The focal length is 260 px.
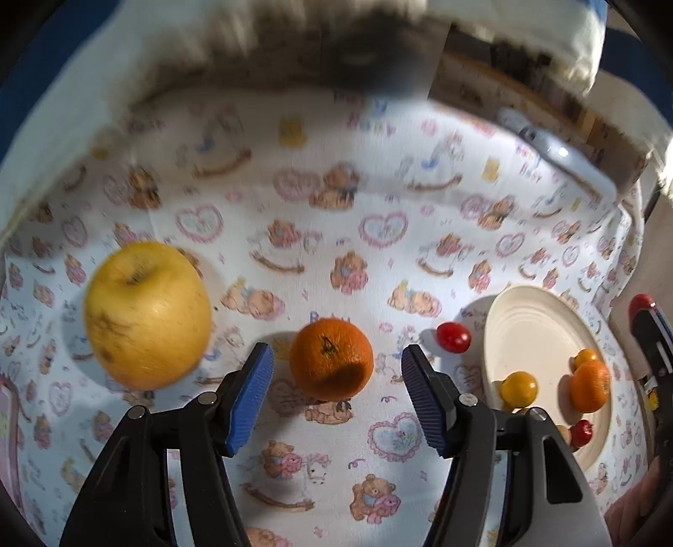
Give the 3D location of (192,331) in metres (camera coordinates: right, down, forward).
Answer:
(-0.077, 0.028, 0.123)

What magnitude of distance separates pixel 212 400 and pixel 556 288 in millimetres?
381

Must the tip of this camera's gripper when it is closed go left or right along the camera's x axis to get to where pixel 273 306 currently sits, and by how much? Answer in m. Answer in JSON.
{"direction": "left", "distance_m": 0.046}

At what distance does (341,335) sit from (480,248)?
0.508 feet

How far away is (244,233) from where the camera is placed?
17.3 centimetres

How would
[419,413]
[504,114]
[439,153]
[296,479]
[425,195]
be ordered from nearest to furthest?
[419,413] < [296,479] < [439,153] < [425,195] < [504,114]

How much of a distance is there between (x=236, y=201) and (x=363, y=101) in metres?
0.099

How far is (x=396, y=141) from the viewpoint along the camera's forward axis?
0.129 m

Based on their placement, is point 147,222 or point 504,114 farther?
point 504,114

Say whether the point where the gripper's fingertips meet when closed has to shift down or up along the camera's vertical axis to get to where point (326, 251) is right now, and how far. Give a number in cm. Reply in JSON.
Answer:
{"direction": "up", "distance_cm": 5.7}

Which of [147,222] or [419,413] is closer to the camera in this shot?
[419,413]

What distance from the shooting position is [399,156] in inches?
5.35

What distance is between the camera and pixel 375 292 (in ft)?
0.683

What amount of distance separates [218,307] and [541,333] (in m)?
0.298

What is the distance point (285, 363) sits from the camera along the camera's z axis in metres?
0.164

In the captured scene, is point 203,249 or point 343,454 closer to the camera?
point 343,454

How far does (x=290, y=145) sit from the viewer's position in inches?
4.97

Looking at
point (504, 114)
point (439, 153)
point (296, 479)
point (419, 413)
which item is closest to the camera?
point (419, 413)

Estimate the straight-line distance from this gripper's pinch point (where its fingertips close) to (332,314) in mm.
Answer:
65

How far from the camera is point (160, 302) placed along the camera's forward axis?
106mm

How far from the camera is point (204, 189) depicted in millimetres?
140

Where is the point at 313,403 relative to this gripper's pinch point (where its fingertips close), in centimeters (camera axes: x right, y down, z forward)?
(-1.3, 4.2, 1.8)

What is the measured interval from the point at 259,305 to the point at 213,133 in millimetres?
126

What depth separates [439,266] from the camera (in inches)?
8.41

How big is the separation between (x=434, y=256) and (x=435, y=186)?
0.069 metres

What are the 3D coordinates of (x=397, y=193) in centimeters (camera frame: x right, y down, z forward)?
(4.1, -5.7, 15.9)

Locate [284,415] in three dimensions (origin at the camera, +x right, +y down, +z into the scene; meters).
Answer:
(-0.031, 0.082, 0.141)
